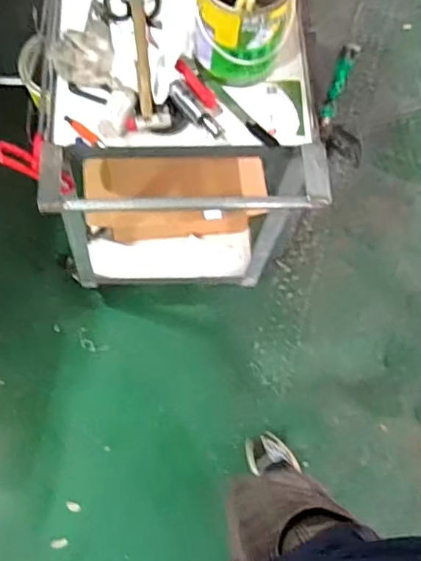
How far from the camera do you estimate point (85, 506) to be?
1336 millimetres

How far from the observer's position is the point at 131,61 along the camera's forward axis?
0.994m

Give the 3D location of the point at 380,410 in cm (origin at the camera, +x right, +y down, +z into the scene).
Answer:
(45.2, 35.6, 149.9)

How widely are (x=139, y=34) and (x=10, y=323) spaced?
870 millimetres

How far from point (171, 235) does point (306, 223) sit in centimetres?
44.1

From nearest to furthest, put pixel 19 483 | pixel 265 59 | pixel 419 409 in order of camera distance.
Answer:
pixel 265 59
pixel 19 483
pixel 419 409

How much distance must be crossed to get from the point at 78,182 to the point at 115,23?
58.0 centimetres

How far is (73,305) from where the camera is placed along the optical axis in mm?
1549

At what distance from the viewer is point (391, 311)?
160.8 centimetres

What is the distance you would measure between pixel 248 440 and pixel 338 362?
1.123ft

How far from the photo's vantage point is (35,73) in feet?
3.492

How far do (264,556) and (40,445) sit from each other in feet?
3.226

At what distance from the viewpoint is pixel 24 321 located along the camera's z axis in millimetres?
1518

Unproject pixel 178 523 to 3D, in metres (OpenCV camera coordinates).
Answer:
(-0.084, 0.625, 1.348)

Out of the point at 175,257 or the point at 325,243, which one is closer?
the point at 175,257

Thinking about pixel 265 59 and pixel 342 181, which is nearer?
pixel 265 59

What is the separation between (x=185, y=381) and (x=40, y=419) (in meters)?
0.408

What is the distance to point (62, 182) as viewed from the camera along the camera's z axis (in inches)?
38.27

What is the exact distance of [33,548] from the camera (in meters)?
1.293

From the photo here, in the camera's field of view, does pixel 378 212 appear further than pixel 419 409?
Yes

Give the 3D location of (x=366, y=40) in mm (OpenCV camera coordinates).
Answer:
(534, -822, 2070)

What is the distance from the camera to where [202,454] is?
4.655ft

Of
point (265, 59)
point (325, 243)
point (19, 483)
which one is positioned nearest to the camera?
point (265, 59)
